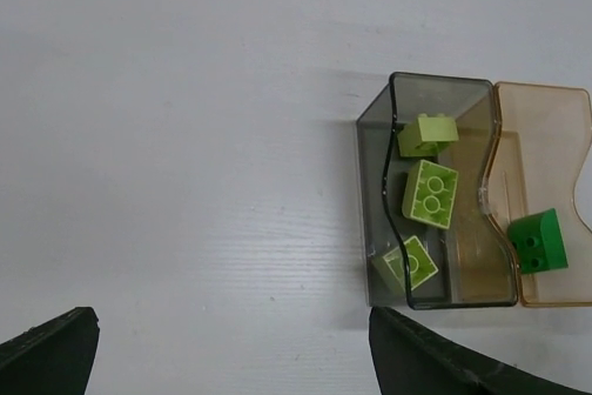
As viewed by the camera, the small yellow-green lego near (425,135) sits, relative to the gripper fingers, on the right.
To avoid the dark green lego near (535,235), the gripper should sidestep left.
The vertical direction in the picture that takes the small yellow-green lego near (425,135) to the dark green lego near (535,235) is down.
